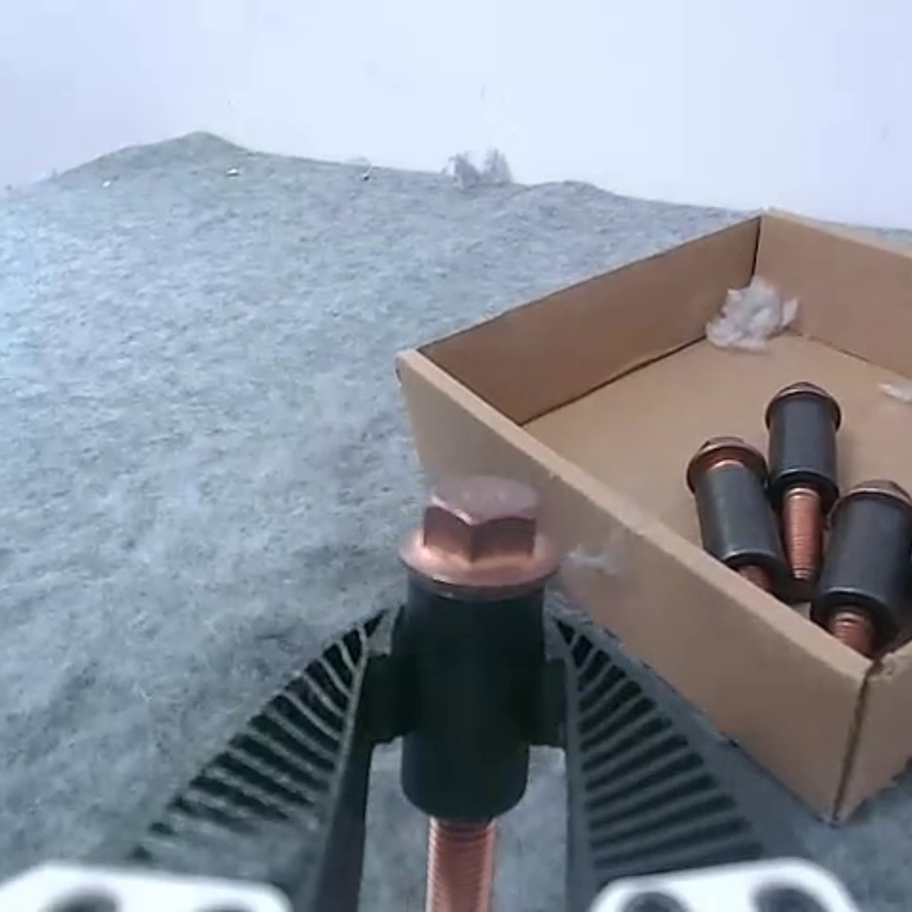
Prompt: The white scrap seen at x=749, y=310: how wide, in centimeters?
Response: approximately 2.1 cm

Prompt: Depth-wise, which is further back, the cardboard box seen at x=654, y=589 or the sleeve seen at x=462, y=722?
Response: the cardboard box

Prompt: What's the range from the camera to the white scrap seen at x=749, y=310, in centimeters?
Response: approximately 30.4 cm

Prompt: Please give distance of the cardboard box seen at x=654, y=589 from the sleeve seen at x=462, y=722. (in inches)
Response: approximately 2.8 in

